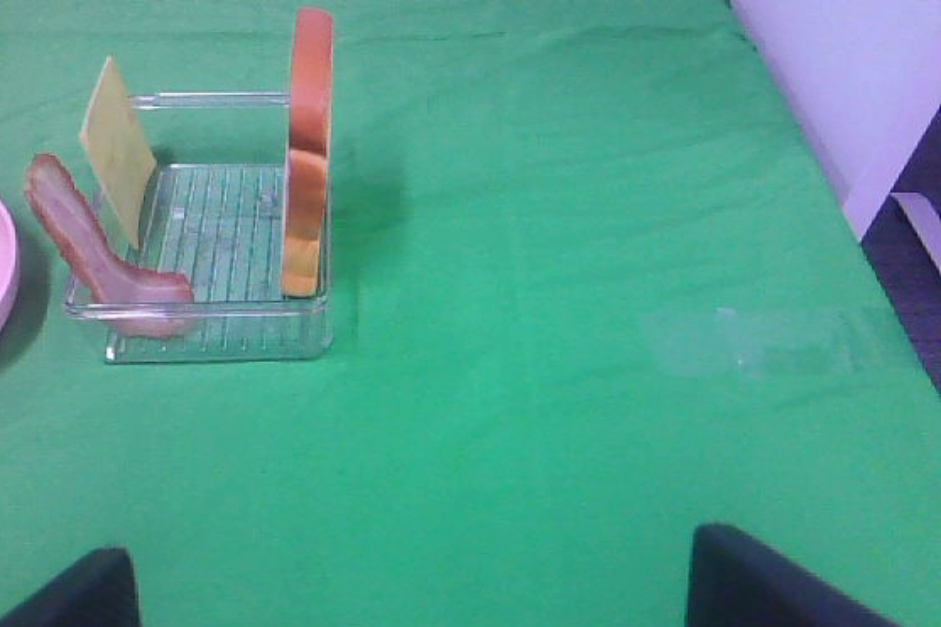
What forward advance puts the fingertips level with the bacon at (117, 283) in m?
Around 0.341 m
Could you work out how far sideways the hand needs to shift to line up with the bacon at (117, 283) in m?
Left 0.144 m
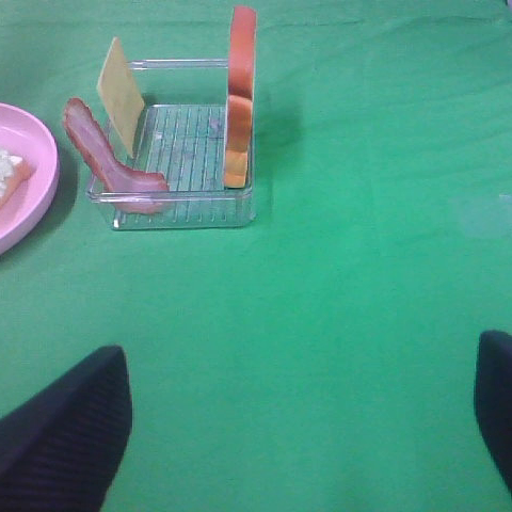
What forward advance puts the fingertips level with the bacon at (117, 176) in m?
Around 0.340 m
Could you work out how far sideways the hand needs to shift to line up with the bacon at (117, 176) in m?
Left 0.142 m
